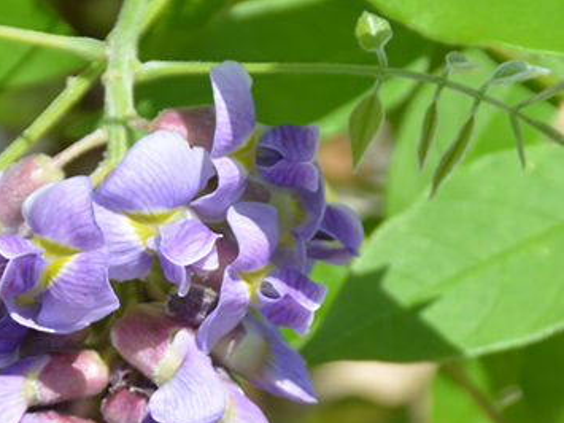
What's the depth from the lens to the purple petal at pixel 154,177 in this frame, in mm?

226

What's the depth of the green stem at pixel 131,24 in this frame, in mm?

251

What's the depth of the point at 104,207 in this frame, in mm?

230

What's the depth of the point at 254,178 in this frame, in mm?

242

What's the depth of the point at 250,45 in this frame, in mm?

292

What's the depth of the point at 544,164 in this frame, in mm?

276

